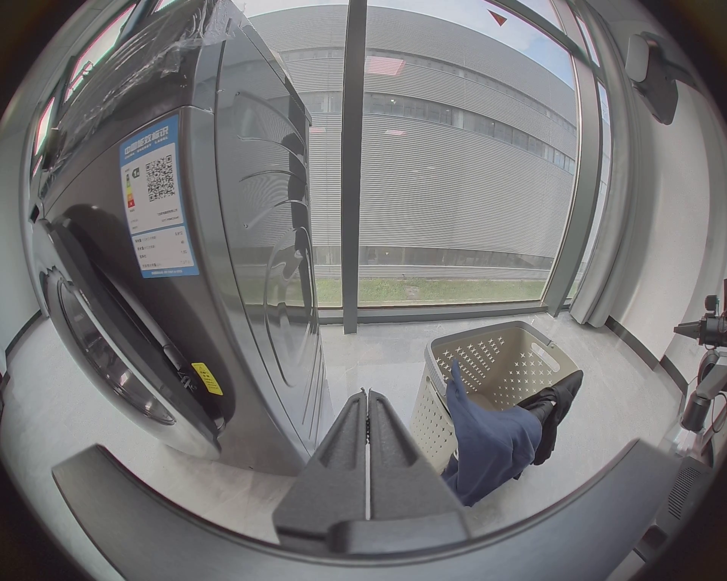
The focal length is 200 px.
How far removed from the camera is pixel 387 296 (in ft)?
3.513

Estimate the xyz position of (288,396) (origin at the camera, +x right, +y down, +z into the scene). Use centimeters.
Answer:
(-11.4, 16.3, 27.1)

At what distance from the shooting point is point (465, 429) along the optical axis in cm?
22.5

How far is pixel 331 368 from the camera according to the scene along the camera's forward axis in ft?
2.507

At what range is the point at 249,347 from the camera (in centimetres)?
17.1

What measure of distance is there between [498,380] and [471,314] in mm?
576

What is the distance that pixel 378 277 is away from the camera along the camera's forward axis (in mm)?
1012

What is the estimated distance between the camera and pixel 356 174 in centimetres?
63.5

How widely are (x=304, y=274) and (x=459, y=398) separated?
37.2 cm

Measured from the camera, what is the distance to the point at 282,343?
10.35 inches

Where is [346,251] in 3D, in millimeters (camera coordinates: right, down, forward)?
(-63, -153, 763)

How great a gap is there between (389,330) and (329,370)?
37.7cm

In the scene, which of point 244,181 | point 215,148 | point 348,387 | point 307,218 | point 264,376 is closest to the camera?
point 215,148

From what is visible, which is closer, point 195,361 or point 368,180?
point 195,361

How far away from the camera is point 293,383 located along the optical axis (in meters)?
0.301

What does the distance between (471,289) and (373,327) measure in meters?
0.637

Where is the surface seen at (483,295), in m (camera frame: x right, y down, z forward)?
(0.767, 0.036, 1.131)

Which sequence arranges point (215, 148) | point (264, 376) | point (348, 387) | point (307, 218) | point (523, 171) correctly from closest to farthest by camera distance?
1. point (215, 148)
2. point (264, 376)
3. point (307, 218)
4. point (348, 387)
5. point (523, 171)

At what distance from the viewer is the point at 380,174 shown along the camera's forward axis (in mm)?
778

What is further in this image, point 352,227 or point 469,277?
point 469,277

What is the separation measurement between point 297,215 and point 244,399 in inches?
12.06

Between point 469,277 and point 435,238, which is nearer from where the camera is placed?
point 435,238

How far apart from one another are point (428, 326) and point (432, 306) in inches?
5.65
